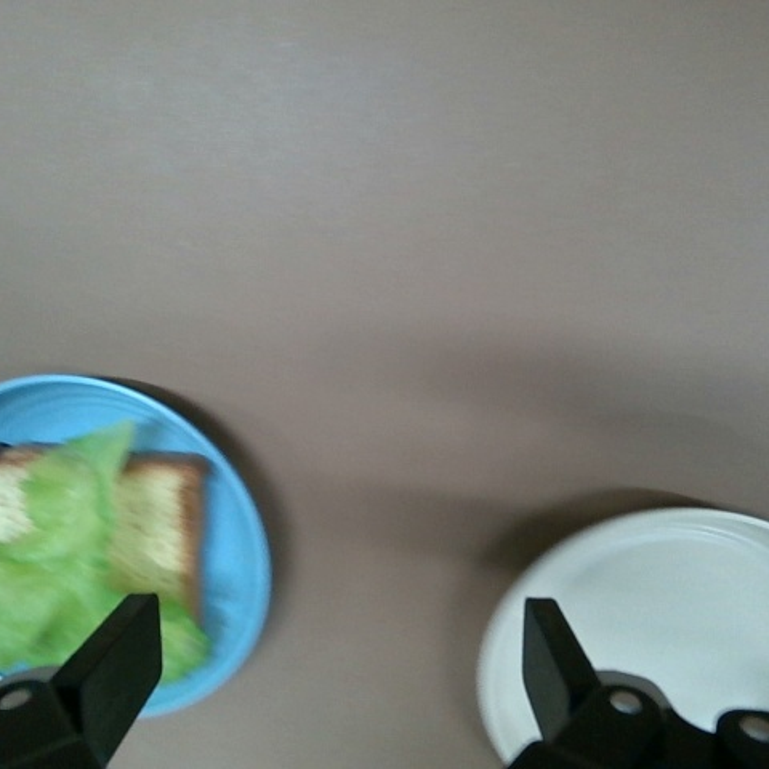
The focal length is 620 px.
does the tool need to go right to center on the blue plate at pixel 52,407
no
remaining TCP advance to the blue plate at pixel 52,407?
16.2 cm
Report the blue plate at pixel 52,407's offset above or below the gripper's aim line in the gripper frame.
up 3.1 cm
